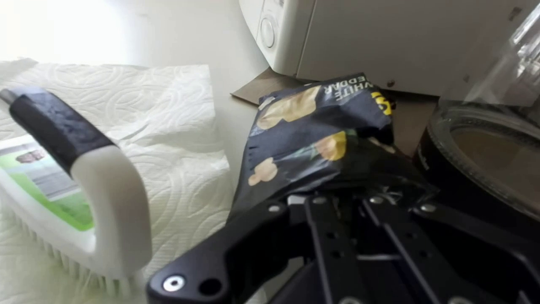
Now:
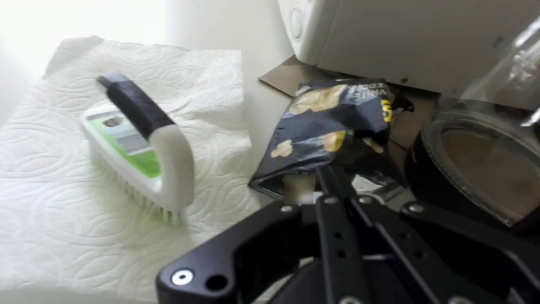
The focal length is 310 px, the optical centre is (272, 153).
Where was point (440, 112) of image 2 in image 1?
[446, 110]
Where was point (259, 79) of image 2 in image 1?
[232, 95]
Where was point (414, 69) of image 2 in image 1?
[401, 71]
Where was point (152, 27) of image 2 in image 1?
[101, 48]
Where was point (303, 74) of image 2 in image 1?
[281, 87]
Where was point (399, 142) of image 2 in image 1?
[402, 150]
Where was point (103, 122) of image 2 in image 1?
[17, 158]
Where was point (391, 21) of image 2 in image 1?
[372, 19]
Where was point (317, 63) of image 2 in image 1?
[295, 72]
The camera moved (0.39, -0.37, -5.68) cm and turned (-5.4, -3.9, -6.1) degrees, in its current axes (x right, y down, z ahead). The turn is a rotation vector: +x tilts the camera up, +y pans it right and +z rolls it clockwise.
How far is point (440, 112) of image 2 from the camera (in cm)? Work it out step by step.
In image 1: (446, 110)
Lens distortion: small
Corrected for the turn = (446, 110) rotated by (5.4, 3.9, 6.1) degrees = (483, 98)
Disparity in x = 483 − 440 = 43 px
Pixels from centre = 483 − 272 = 211 px
Depth = (focal length × move right − pixels from centre × move ahead) / disparity = (310 × 0.39 − 211 × (-5.68)) / 43 = (120.9 − (-1198.48)) / 43 = 1319.38 / 43 = 30.7 cm
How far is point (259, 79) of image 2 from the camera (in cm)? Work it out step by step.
In image 1: (232, 95)
Lens distortion: small
Corrected for the turn = (232, 95) rotated by (5.4, 3.9, 6.1) degrees = (261, 62)
Disparity in y = 62 − 79 = -17 px
Pixels from centre = 62 − 153 = -91 px
Depth = (focal length × move down − pixels from centre × move ahead) / disparity = (310 × (-0.37) − (-91) × (-5.68)) / (-17) = (-114.7 − 516.88) / (-17) = -631.58 / (-17) = 37.2 cm
